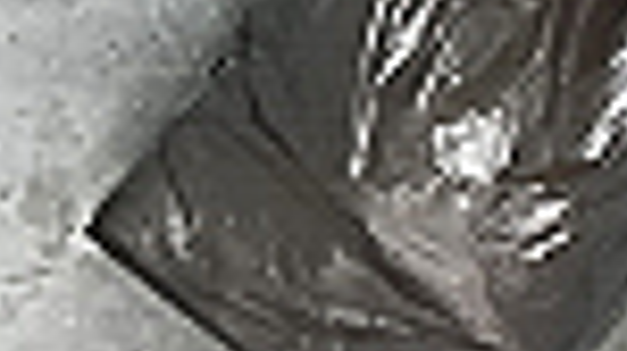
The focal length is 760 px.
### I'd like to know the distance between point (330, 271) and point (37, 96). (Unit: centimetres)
22.7 cm.

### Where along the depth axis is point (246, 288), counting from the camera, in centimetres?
33.4 cm.

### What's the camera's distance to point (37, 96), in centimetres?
44.3 cm.

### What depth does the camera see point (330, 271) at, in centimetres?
31.1 cm.

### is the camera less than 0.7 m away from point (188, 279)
Yes.

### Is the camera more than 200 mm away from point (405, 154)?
Yes.

